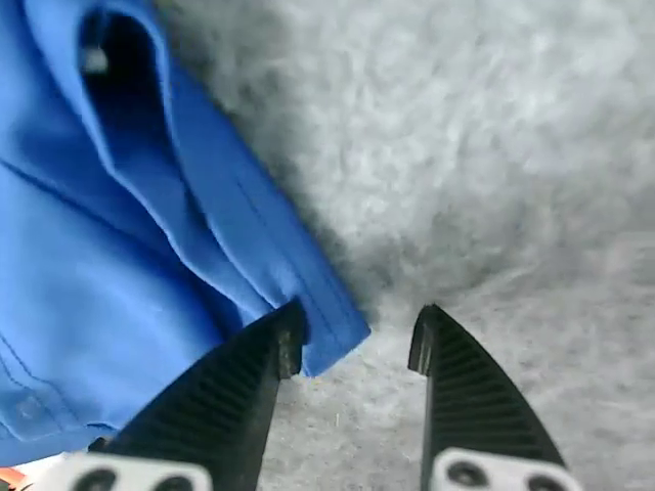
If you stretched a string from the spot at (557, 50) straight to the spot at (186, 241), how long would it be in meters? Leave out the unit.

0.091

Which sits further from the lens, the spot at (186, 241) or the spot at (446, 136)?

spot at (186, 241)

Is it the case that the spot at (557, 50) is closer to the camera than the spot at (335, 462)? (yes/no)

Yes

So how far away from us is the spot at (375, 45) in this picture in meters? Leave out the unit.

0.085

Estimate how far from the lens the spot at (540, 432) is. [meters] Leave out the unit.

0.085

